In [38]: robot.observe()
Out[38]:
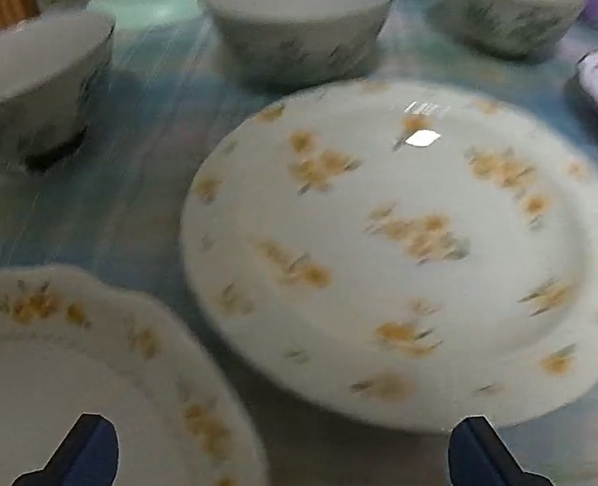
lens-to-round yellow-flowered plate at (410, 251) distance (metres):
0.232
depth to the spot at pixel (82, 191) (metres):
0.276
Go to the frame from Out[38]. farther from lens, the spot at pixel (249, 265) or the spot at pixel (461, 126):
spot at pixel (461, 126)
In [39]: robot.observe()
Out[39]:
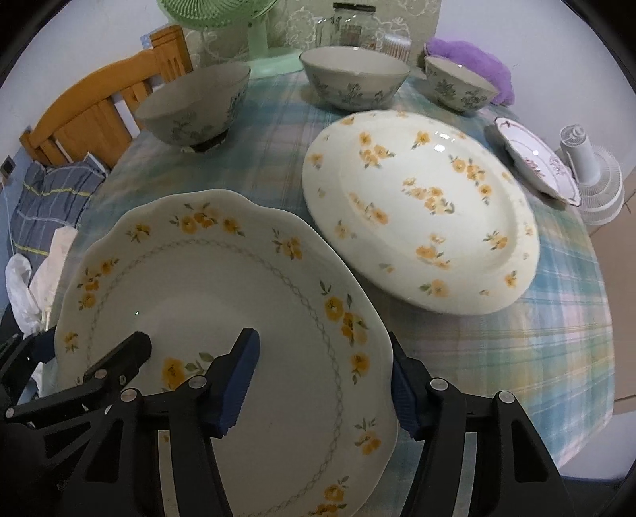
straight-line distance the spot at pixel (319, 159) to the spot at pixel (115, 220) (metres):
0.212
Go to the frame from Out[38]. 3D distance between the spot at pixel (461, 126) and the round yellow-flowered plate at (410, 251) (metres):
0.085
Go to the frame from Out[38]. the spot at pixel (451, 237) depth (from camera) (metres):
0.237
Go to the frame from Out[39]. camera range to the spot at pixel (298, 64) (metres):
0.313
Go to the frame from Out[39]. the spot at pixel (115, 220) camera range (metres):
0.185
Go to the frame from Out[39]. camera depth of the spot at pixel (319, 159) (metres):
0.167
